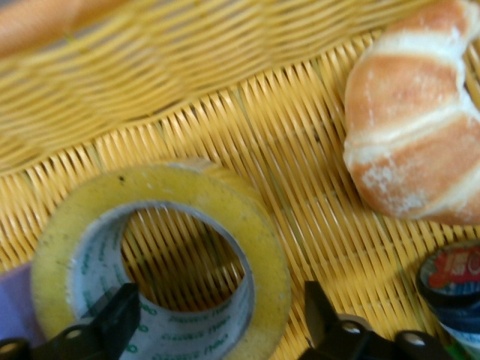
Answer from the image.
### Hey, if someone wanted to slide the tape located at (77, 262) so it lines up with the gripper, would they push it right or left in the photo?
right

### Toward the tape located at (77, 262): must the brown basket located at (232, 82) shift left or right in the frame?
left

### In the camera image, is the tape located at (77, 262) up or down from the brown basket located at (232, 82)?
down

